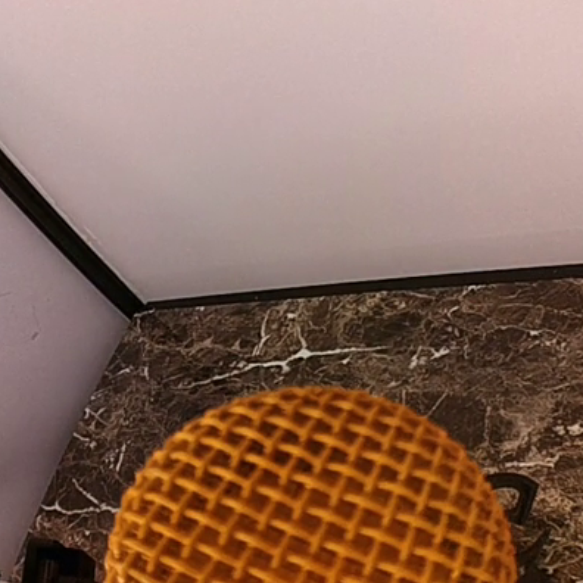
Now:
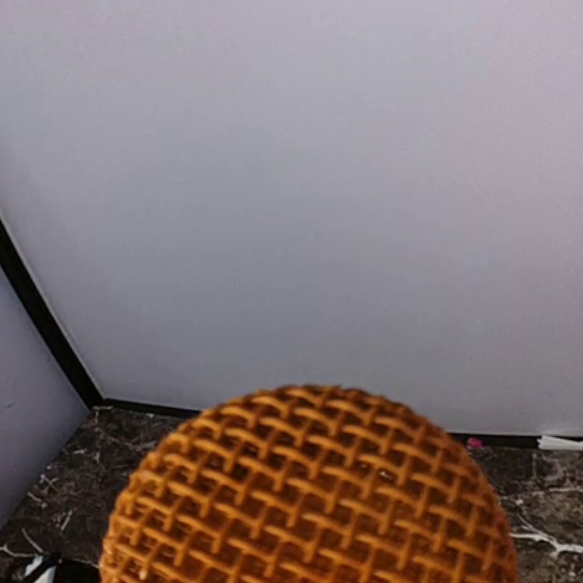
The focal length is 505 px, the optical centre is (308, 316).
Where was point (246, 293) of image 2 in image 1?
[295, 115]
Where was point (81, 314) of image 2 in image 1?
[96, 205]
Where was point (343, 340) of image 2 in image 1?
[436, 154]
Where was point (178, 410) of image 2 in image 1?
[234, 295]
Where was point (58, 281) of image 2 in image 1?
[60, 173]
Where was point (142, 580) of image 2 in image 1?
on the gripper
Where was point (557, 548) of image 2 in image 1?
out of view
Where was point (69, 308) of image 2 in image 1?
[81, 202]
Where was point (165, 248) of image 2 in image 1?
[177, 82]
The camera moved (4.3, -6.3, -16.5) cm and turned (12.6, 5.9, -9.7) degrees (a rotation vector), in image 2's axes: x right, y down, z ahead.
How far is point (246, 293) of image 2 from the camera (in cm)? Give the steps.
In image 1: (295, 115)
Lens distortion: too large to triangulate
Depth by eye ≈ 66.0 cm
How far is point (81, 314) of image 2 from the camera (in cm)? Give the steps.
In image 1: (96, 205)
Lens distortion: too large to triangulate
Depth by eye ≈ 82.2 cm
